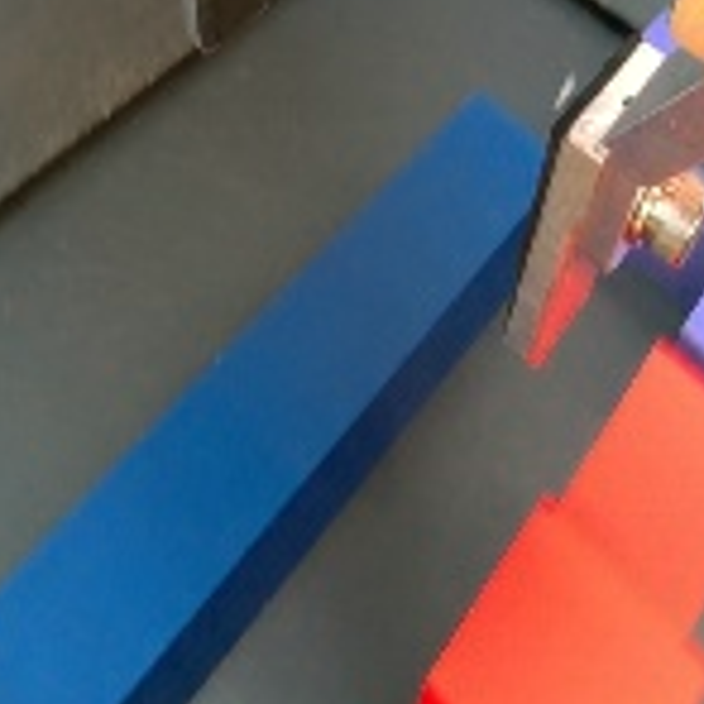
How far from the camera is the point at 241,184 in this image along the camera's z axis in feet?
0.924

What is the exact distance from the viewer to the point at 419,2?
33.2 cm

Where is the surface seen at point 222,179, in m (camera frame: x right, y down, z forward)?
(-0.049, -0.049, 0.282)

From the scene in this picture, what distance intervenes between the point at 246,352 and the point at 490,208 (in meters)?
0.084

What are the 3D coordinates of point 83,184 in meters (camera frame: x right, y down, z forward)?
(-0.102, -0.048, 0.278)

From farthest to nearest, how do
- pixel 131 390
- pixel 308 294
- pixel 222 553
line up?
pixel 131 390 > pixel 308 294 > pixel 222 553

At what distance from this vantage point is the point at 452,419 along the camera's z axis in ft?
0.797

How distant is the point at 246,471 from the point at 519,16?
0.219 m

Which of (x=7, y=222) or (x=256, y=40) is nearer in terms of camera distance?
(x=7, y=222)

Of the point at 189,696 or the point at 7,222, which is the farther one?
the point at 7,222

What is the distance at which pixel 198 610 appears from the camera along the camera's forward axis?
0.177 meters

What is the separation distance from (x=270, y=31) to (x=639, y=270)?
168 mm

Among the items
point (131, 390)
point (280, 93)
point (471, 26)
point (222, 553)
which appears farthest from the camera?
point (471, 26)

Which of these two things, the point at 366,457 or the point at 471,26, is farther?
the point at 471,26

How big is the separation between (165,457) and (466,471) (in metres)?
0.094

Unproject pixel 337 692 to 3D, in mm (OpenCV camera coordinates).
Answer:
(-4, 68, 205)

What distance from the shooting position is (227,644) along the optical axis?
20.4cm

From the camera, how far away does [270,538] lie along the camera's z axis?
0.191 metres

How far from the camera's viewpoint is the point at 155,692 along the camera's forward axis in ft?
0.590

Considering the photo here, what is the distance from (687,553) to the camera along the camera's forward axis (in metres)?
0.155

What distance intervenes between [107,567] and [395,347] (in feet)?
0.283

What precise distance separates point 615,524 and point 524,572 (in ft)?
0.158

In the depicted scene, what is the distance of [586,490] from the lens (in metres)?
0.160
